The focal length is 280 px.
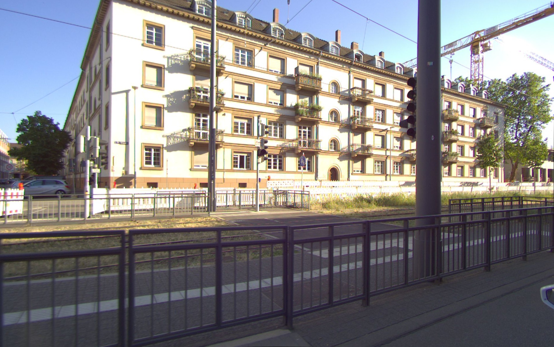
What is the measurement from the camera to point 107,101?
2211cm

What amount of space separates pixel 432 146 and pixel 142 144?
75.1 feet

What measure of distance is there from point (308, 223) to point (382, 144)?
1194 inches

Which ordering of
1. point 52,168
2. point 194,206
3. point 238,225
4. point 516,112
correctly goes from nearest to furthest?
1. point 238,225
2. point 194,206
3. point 52,168
4. point 516,112

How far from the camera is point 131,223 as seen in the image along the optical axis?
9633 millimetres

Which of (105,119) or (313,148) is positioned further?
(313,148)

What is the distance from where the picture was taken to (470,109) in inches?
1880

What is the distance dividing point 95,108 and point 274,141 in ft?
57.6

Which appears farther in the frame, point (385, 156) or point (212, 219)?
point (385, 156)

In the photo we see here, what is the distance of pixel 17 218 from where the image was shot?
1013 centimetres

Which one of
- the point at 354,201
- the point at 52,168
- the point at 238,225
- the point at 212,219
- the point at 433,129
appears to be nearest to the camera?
the point at 433,129

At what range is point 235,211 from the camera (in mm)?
12619

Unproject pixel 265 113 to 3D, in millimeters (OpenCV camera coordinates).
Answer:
(-1313, -5869, 28147)

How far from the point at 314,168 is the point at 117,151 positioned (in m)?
18.8

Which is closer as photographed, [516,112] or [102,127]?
[102,127]

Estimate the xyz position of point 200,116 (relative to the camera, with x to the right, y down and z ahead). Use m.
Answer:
(-6.95, -5.03, 25.27)

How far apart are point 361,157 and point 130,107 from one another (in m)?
25.5

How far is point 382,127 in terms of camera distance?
36.6 metres

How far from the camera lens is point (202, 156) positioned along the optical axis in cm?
2525

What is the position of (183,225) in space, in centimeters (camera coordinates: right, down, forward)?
(-314, 155, 927)

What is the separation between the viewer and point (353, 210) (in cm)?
1387

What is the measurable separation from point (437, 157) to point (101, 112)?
90.7 feet

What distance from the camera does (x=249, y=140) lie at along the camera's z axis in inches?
1074
